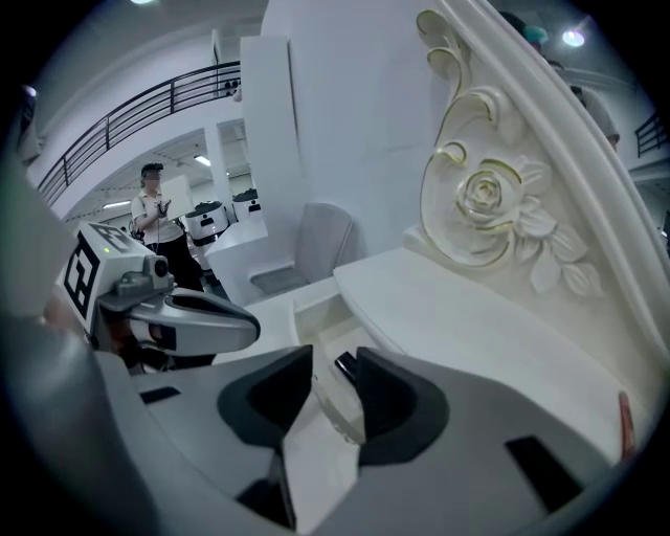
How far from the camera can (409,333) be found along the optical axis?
0.11m

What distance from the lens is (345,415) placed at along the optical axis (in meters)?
0.12

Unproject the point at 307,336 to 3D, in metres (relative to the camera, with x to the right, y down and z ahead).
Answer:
(-0.041, 0.092, 0.204)

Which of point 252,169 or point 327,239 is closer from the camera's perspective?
point 327,239

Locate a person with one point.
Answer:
(161, 215)

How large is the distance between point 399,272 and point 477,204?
114 mm

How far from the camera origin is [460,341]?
98 mm

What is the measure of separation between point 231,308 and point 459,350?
192 mm

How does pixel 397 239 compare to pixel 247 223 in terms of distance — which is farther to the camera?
pixel 247 223

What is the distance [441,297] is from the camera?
0.14 meters

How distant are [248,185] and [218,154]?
6.265 feet

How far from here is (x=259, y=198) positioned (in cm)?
70.2

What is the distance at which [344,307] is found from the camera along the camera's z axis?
0.21 meters

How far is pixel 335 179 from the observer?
0.46 m

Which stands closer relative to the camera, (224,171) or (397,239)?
(397,239)

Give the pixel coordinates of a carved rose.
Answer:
(488, 199)

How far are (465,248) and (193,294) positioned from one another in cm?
29.1

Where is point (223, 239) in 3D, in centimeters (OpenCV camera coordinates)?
(-75.7, -20.0, 90.5)

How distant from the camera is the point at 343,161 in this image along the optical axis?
38.9cm
